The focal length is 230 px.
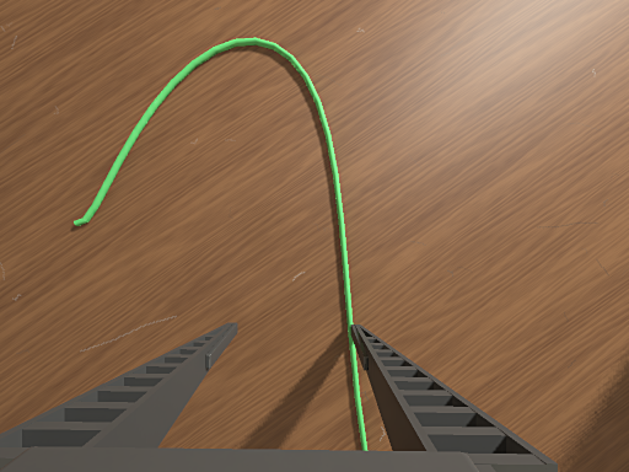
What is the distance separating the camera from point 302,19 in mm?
129

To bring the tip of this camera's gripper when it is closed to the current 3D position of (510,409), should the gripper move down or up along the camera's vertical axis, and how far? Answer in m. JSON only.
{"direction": "down", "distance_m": 0.051}

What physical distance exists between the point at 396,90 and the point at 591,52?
12.0 cm

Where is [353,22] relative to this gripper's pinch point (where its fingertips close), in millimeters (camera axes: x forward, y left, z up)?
(4, -33, 172)

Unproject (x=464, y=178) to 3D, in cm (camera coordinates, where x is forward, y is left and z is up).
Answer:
(13.3, -8.7, 3.3)

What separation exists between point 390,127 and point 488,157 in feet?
0.198

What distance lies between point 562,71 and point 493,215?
95 millimetres

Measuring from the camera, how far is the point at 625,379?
13.7cm

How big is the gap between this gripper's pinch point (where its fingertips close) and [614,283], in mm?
192

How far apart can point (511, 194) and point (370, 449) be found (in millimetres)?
168

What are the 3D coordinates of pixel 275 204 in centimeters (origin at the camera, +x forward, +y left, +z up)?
(12.8, 2.2, 1.8)

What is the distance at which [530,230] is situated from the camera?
0.134 m

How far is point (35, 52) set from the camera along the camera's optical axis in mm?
123

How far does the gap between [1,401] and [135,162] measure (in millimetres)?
146

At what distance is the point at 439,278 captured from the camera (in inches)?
5.20

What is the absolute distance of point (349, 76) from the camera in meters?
0.130

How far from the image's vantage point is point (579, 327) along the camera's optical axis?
13.6 centimetres

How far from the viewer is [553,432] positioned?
0.443ft

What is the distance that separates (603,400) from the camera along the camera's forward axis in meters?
0.136

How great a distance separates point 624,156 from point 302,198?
0.194 m

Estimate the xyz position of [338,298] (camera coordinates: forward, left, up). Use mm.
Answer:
(130, -14, -35)
